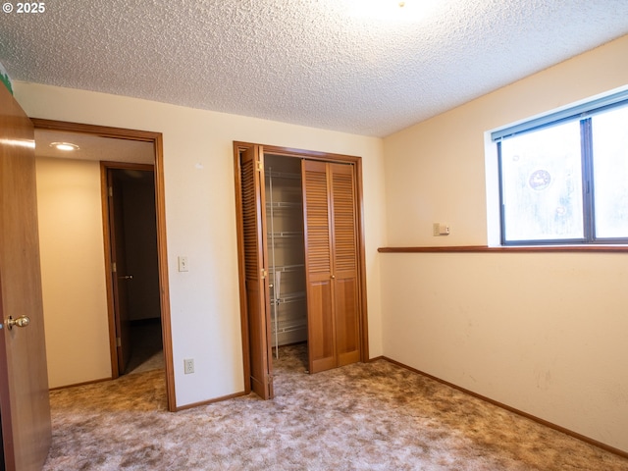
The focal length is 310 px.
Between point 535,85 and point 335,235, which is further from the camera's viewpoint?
point 335,235

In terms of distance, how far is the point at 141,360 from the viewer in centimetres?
355

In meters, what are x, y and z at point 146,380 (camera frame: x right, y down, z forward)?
(-1.61, 1.39, 2.97)

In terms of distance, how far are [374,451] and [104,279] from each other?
9.37 ft

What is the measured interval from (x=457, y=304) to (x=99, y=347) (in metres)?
3.36

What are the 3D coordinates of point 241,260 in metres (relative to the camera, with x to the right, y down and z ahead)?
(-0.61, 0.21, 2.60)

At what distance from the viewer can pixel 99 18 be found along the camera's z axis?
4.70ft

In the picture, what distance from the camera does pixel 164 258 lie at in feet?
7.66

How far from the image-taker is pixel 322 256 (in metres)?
3.04

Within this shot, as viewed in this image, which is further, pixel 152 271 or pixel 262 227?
pixel 152 271

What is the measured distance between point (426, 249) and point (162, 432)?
97.1 inches

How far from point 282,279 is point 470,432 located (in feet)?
7.98

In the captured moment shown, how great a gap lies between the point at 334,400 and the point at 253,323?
34.9 inches

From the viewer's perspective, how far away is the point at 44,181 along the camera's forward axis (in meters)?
2.88

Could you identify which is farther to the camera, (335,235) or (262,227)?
(335,235)

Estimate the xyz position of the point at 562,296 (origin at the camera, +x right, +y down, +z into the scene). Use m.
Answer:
(1.57, 0.39, 1.95)

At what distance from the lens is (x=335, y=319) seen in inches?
122

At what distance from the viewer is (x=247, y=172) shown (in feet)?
8.48

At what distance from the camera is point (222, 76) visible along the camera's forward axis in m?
1.99

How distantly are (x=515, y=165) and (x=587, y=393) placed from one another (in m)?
1.57

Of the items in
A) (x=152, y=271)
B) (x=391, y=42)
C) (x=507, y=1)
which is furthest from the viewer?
(x=152, y=271)

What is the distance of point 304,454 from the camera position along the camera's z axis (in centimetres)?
181

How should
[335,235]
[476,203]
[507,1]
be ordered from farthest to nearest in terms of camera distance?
1. [335,235]
2. [476,203]
3. [507,1]
